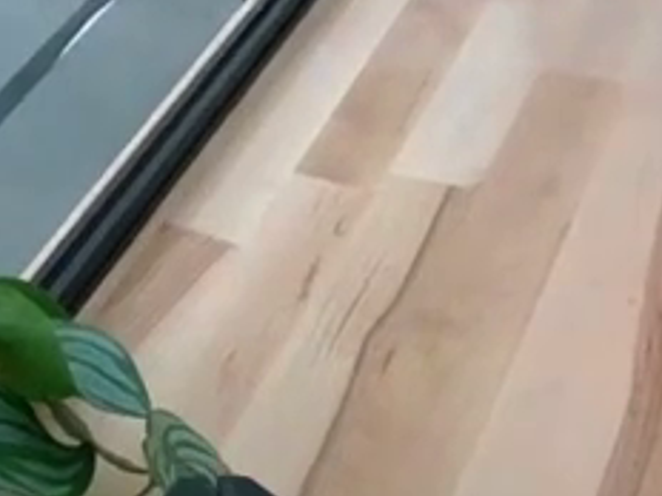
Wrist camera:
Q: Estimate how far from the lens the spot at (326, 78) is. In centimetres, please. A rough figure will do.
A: 52
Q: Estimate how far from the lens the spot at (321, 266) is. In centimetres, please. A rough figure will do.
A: 43
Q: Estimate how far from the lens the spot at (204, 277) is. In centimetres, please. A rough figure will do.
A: 43
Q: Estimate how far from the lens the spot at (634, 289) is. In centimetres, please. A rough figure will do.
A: 41
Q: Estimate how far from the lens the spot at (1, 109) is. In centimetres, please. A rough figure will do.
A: 198
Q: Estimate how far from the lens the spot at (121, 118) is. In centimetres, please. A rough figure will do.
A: 191
